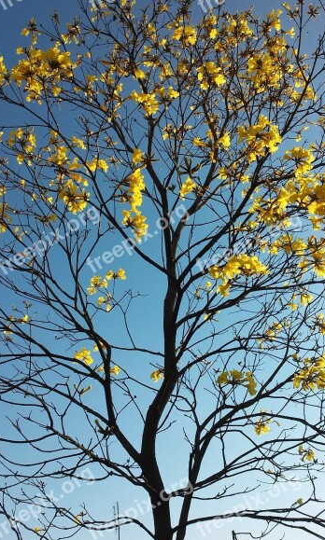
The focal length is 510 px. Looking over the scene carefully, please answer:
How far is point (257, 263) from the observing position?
2.73 m

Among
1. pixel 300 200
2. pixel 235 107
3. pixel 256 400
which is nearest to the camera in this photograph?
pixel 300 200

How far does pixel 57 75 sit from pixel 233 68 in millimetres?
1272

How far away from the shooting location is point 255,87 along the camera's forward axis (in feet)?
10.7

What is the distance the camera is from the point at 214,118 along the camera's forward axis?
153 inches

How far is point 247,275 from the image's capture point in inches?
108

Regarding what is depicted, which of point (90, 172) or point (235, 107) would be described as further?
point (235, 107)

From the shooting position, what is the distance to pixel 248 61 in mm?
3526

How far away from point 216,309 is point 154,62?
204 cm

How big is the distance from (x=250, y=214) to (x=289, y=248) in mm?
469

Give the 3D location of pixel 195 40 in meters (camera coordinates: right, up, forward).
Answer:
(0.26, 1.80, 3.99)

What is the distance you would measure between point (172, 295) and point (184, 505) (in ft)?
4.33

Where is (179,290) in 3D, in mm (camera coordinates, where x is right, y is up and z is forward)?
(109, -129, 3197)

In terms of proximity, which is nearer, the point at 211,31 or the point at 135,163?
the point at 135,163

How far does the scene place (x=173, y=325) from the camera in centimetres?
328

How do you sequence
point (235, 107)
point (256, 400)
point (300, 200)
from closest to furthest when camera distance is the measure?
point (300, 200), point (256, 400), point (235, 107)

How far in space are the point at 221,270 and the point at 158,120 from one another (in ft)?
5.15

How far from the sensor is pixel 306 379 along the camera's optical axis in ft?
10.0

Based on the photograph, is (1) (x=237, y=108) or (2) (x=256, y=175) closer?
(2) (x=256, y=175)

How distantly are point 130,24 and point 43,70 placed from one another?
40.3 inches

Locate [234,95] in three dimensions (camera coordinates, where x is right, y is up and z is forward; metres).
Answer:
(0.50, 1.20, 3.50)

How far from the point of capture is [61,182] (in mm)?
3186

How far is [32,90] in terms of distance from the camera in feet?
11.2
